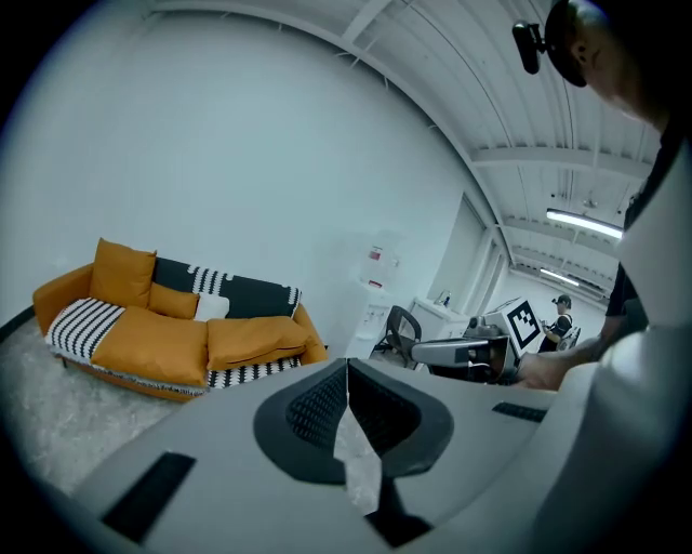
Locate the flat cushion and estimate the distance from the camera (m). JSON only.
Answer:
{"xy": [254, 338], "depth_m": 0.669}

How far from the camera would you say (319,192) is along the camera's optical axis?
44.00 inches

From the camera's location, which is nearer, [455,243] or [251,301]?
[251,301]

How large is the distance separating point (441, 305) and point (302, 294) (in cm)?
206.1

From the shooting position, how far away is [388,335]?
1.53m

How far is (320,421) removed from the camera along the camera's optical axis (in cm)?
6.8

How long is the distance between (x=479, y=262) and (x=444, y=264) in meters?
1.31

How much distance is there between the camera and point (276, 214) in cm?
104.3

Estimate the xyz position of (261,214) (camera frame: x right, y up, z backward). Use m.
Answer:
(-0.574, 0.432, -1.000)

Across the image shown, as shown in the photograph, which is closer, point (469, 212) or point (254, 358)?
point (254, 358)

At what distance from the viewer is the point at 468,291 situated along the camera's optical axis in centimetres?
290.6

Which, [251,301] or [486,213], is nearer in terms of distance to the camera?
[251,301]

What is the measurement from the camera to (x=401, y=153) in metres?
1.29

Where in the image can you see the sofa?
(77, 324)

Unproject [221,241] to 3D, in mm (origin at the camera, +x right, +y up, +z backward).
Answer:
(-835, 245, -931)

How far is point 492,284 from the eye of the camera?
3647 millimetres

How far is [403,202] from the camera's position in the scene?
1.47 m

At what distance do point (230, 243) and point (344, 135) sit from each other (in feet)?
3.87

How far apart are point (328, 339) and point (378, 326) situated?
1.789 feet
